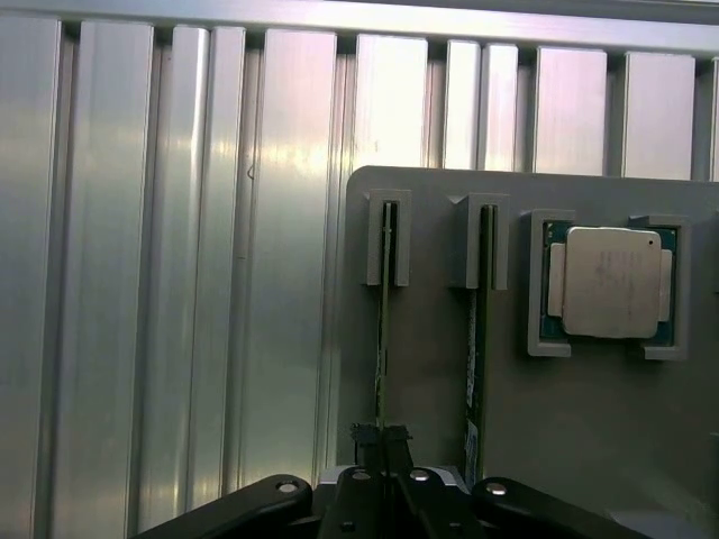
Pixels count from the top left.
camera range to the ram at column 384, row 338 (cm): 17.3
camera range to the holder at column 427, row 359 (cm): 18.2
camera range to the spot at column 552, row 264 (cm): 17.2
